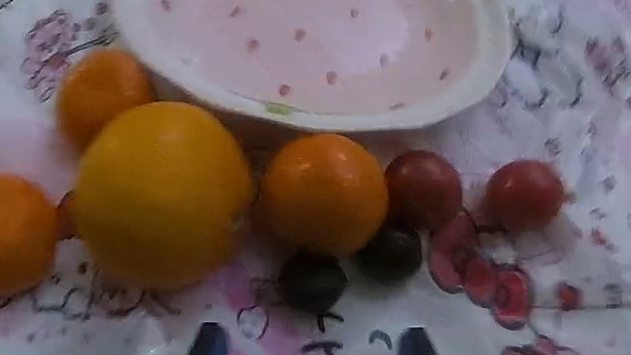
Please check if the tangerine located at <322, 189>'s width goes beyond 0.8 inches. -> Yes
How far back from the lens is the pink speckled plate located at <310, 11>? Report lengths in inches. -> About 8.5 inches from the camera.
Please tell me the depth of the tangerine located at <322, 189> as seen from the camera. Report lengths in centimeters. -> 14.2 centimeters, roughly.
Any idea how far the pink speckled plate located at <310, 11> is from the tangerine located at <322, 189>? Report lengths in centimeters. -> Somewhere around 12.4 centimeters.
